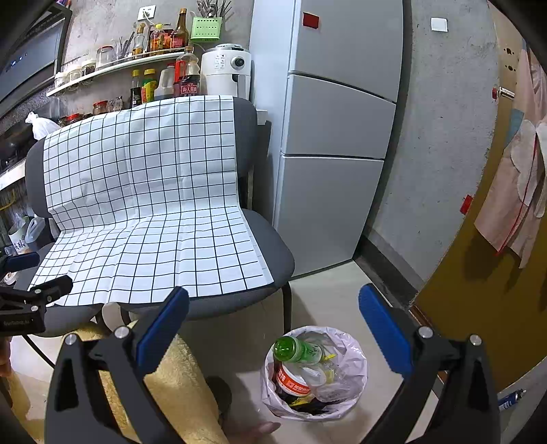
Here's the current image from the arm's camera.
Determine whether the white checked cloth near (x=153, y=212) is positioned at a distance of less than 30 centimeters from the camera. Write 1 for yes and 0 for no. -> 0
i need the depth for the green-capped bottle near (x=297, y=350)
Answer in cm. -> 42.5
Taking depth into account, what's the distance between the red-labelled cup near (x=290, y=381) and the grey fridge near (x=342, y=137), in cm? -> 77.3
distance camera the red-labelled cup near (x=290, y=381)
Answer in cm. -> 43.9
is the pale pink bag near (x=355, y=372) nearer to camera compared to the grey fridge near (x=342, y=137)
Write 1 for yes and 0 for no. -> 1
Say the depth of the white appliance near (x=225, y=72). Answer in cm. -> 65.7
